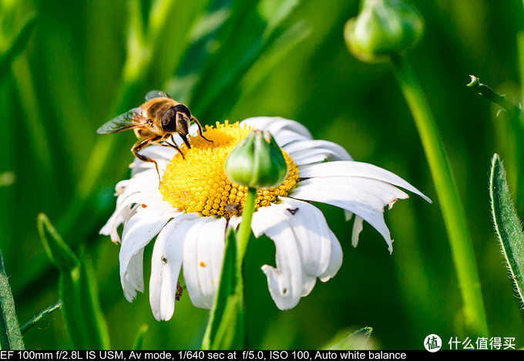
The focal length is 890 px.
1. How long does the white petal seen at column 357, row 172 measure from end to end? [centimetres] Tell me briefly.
It measures roughly 2.0 cm.
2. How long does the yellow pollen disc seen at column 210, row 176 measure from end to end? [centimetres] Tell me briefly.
It measures roughly 1.9 cm.
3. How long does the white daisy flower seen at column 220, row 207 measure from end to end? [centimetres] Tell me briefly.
It measures roughly 4.5 cm.
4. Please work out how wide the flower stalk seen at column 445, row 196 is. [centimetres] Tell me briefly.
Approximately 0.3 cm.
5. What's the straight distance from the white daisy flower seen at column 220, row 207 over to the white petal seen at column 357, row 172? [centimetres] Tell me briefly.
Straight line: 2.1 cm.
